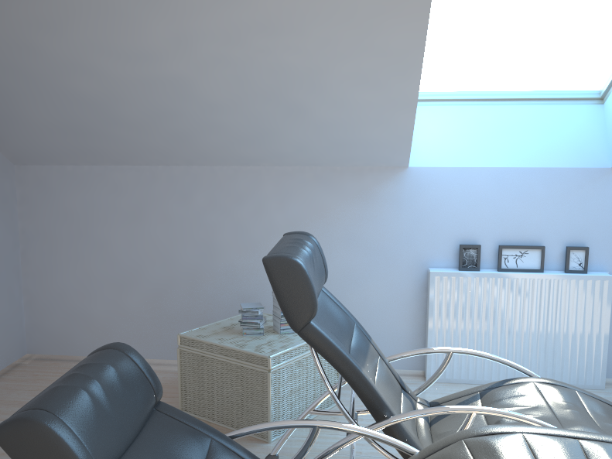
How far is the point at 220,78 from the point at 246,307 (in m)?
1.36

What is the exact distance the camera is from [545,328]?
472 centimetres

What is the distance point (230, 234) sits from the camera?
4965 millimetres

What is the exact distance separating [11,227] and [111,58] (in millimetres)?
1962

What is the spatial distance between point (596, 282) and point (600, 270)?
0.48 ft

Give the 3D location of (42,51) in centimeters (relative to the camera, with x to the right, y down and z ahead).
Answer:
(-141, -95, 364)

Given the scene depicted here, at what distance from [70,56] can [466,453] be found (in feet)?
9.29

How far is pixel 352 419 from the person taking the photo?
9.24 ft

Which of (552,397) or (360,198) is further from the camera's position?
(360,198)

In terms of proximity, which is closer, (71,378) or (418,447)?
(71,378)

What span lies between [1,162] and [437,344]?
336 centimetres

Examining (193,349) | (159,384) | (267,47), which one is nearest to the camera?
(159,384)

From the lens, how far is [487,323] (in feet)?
15.6

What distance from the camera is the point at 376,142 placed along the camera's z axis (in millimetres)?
4470

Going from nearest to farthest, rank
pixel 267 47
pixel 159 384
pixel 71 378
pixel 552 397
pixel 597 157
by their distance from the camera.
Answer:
1. pixel 71 378
2. pixel 159 384
3. pixel 552 397
4. pixel 267 47
5. pixel 597 157

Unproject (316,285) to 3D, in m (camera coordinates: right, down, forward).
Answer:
(0.05, 0.25, 3.10)

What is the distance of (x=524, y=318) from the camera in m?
4.72

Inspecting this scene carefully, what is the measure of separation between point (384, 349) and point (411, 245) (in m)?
0.78

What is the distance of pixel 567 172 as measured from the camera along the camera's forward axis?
4.69 m

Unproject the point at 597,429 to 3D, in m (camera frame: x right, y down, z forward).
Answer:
(1.20, 0.82, 2.86)

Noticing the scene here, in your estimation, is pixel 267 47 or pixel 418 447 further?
pixel 267 47

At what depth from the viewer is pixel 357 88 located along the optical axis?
387 cm

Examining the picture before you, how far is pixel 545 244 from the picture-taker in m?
4.77
